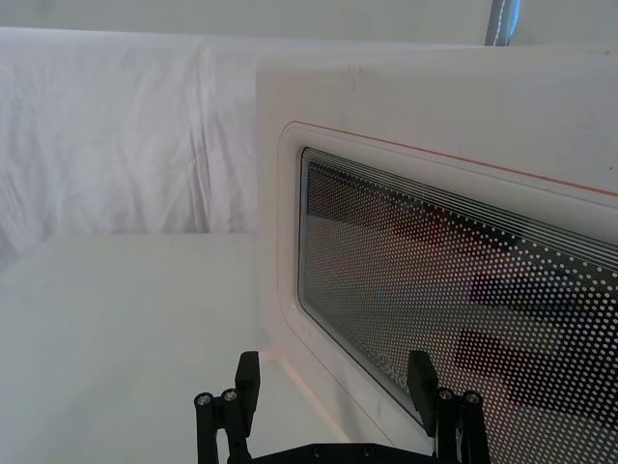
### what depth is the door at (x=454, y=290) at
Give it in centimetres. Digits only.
17.5

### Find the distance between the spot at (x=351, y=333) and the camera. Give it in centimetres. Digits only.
24.8

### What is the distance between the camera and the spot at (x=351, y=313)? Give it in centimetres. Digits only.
24.6

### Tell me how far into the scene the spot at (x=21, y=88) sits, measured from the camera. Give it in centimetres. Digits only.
58.8

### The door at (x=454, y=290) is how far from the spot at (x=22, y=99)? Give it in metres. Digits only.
0.705

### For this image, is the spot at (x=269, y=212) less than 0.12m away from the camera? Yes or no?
No.

